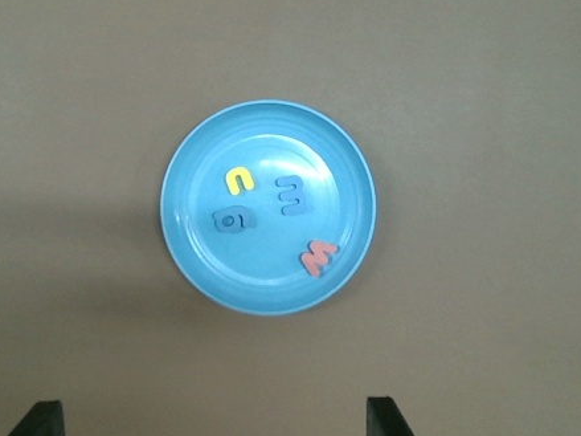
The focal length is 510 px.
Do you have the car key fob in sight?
no

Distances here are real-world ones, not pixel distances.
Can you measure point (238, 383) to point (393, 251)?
202 mm

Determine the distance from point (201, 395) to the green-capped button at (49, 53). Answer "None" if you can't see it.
None

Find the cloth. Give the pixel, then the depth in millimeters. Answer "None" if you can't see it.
None

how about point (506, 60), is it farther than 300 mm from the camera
yes

